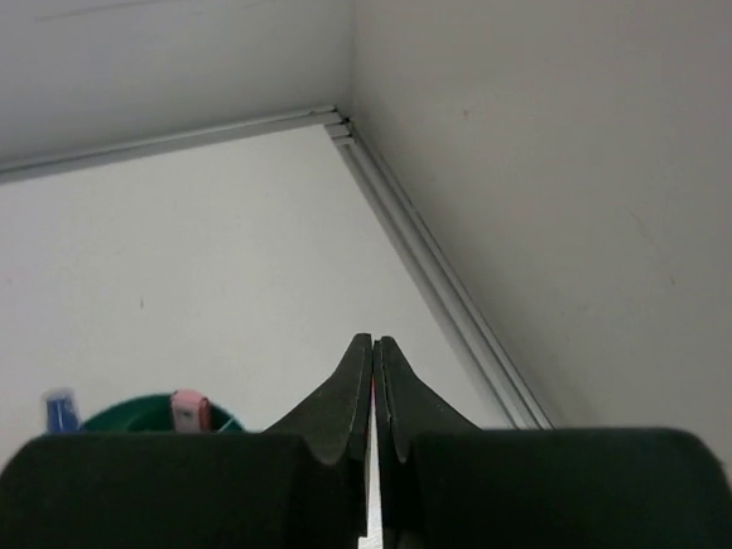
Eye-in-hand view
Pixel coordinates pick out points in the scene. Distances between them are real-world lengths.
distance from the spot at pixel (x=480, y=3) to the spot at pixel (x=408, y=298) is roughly 284 millimetres
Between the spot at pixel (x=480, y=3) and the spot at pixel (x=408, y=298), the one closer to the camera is the spot at pixel (x=480, y=3).
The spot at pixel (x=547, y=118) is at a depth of 378 millimetres.
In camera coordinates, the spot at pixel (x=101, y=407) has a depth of 434 millimetres.
